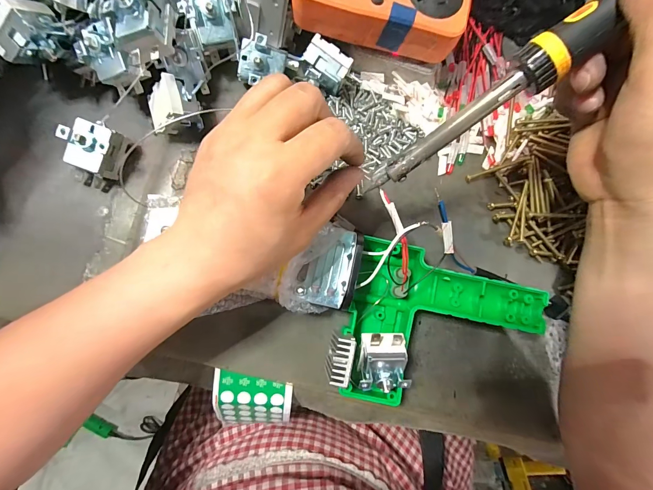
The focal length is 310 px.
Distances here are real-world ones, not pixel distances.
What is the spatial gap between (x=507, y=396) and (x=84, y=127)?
392mm

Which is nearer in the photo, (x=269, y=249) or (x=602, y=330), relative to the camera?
(x=269, y=249)

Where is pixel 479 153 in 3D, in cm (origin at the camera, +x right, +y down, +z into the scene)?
(14.0, -8.3, 28.2)

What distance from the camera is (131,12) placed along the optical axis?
0.20 meters

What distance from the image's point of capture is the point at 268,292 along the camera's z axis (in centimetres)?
22.4

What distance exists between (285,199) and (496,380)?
0.24 m

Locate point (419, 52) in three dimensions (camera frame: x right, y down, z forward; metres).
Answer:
(0.073, -0.150, 0.240)

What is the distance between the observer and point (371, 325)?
25.1cm

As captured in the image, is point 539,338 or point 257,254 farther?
point 539,338

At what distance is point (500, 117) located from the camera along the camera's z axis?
281 millimetres

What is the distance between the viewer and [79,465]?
0.88 metres

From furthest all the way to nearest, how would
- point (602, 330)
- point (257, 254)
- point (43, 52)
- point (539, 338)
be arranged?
point (539, 338), point (43, 52), point (602, 330), point (257, 254)

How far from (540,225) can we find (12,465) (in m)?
0.40

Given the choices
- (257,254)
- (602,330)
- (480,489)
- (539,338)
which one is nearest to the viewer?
(257,254)

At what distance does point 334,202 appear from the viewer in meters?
0.18

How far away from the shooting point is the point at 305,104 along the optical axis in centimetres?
15.0

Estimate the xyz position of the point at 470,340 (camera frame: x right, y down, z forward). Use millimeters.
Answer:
(121, 81, 260)

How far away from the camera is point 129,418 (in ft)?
2.93

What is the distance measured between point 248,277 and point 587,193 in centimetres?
19.6

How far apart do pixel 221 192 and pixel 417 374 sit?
0.695 feet

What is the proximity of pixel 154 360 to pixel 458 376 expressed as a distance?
0.25 metres

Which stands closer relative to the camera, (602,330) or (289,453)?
(602,330)

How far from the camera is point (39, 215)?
238 millimetres
